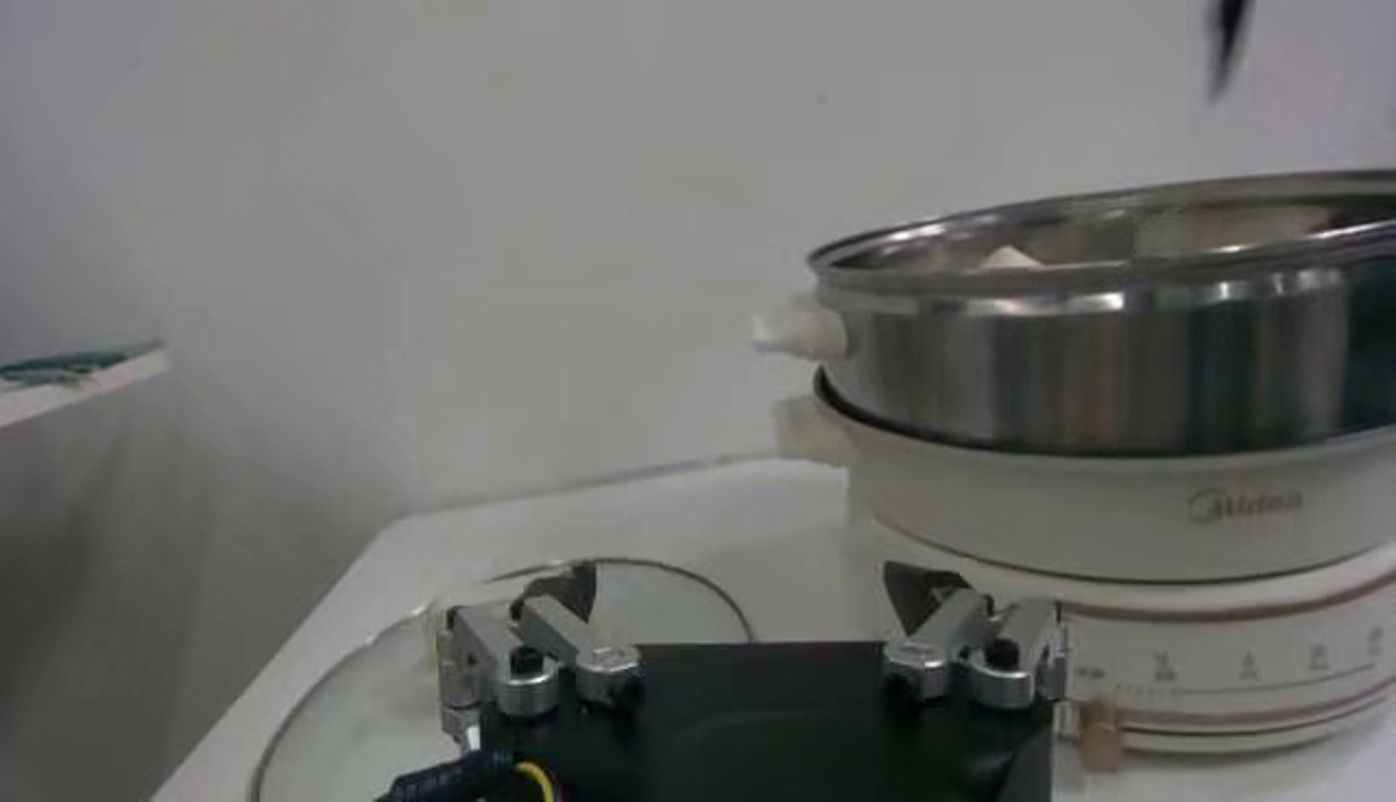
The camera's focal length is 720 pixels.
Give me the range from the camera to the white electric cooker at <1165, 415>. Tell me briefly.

Looking through the camera, the white electric cooker at <1165, 415> is about 25.8 cm away.

